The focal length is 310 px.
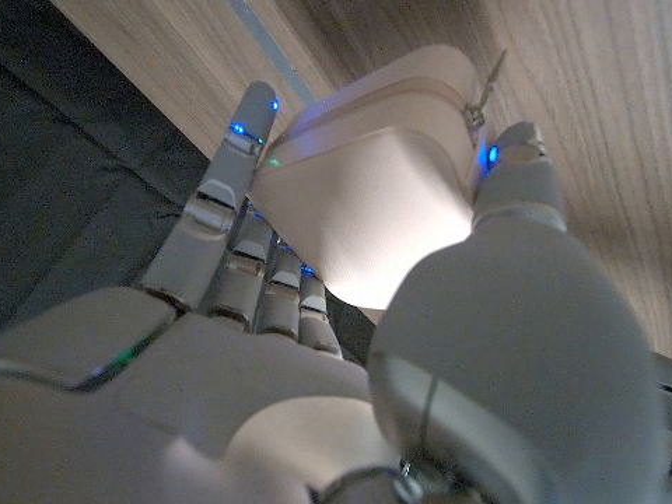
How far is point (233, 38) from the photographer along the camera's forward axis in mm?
286

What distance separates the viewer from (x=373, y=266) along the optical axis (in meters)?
0.13

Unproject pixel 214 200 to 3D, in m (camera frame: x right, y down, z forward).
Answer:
(-0.041, -0.016, 0.106)

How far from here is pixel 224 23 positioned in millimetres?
277

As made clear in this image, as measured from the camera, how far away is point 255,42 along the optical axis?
277mm

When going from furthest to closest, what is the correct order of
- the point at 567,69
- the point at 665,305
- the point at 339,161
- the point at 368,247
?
the point at 665,305 → the point at 567,69 → the point at 368,247 → the point at 339,161

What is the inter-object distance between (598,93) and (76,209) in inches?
24.16

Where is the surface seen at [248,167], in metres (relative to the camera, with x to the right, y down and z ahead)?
(-0.032, -0.029, 0.115)

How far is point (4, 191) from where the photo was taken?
16.75 inches

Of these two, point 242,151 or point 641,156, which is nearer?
point 242,151

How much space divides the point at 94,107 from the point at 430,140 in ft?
1.86

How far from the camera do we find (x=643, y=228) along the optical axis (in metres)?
0.24

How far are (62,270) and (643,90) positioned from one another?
0.66 m

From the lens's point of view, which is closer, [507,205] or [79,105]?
[507,205]

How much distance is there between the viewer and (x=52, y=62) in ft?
1.44

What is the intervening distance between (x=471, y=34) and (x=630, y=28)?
77 mm

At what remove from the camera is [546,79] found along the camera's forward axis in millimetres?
193

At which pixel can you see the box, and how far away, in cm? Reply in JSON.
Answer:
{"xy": [378, 196], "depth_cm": 10.4}
